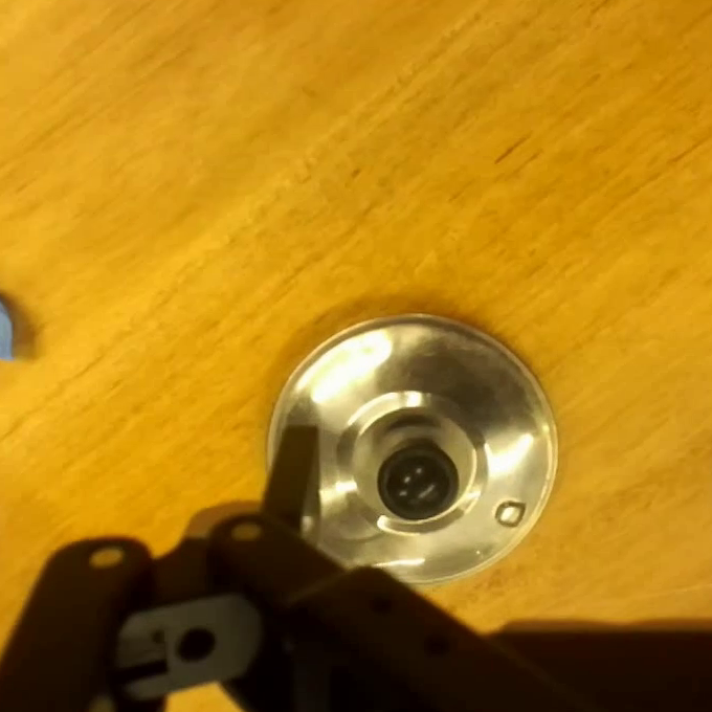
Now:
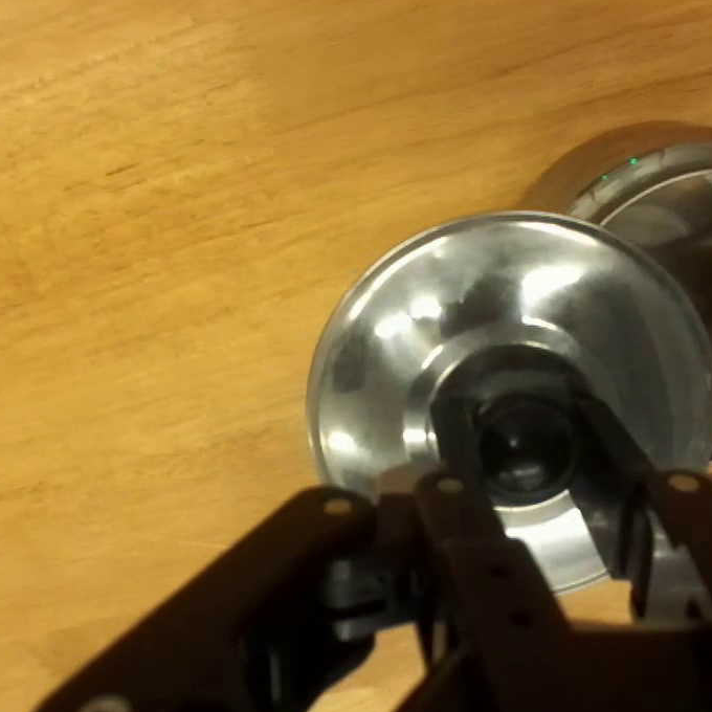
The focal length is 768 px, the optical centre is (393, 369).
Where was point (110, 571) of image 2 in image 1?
hidden
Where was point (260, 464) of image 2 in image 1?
out of view
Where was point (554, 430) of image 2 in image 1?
moved
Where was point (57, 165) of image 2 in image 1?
[437, 174]
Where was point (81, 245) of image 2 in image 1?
[484, 259]
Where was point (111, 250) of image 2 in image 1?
[520, 252]
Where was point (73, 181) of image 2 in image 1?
[460, 185]
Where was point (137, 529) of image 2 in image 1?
[623, 592]
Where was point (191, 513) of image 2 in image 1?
[683, 549]
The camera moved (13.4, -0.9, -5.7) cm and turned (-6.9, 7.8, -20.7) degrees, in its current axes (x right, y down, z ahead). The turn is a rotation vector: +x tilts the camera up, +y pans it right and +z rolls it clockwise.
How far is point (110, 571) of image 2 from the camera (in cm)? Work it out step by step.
Same point in image 1: hidden, so can't triangulate
Depth ≈ 36.0 cm
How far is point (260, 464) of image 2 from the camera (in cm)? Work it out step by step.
Same point in image 1: out of view, so can't triangulate
Depth ≈ 33.9 cm
